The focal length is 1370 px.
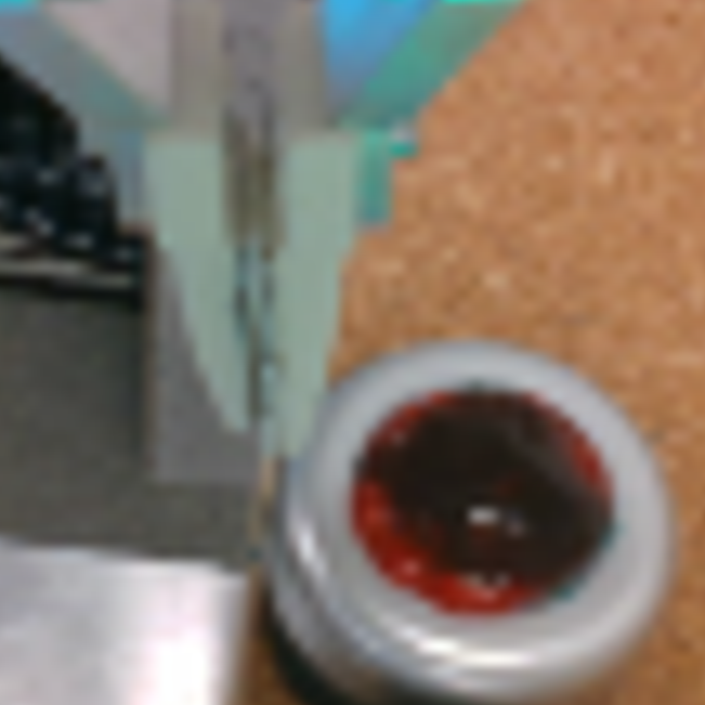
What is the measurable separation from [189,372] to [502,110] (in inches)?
47.11

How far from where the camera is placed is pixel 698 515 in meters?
0.273

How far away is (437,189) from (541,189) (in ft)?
0.080

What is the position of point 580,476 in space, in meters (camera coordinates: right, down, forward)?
(0.038, 0.021, 0.228)

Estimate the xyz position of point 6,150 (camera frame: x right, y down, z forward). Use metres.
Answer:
(-0.425, -0.250, 1.677)

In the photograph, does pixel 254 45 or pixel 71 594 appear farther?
pixel 254 45

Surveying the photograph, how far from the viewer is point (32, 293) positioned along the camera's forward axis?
1800 mm

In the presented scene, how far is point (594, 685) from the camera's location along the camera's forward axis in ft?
0.728

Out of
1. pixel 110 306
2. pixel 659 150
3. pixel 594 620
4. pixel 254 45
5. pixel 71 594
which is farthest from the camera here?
pixel 110 306

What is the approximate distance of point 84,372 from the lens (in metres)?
1.745

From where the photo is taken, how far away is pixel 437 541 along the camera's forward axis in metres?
0.219

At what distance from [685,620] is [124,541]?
4.623 ft

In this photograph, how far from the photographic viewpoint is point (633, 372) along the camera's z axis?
0.291m

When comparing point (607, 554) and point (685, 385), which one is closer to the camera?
point (607, 554)

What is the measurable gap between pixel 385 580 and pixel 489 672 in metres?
0.021

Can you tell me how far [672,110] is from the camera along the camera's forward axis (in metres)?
0.336

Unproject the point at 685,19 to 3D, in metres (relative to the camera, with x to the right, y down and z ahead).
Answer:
(0.084, -0.085, 0.355)

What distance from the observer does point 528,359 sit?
24.5 centimetres

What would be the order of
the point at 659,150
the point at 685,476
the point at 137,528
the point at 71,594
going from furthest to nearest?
the point at 137,528
the point at 71,594
the point at 659,150
the point at 685,476

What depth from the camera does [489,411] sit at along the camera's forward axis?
9.23 inches

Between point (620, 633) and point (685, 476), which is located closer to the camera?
point (620, 633)

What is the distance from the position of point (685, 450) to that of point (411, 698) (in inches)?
3.68

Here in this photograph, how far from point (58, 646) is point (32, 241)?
3.645ft
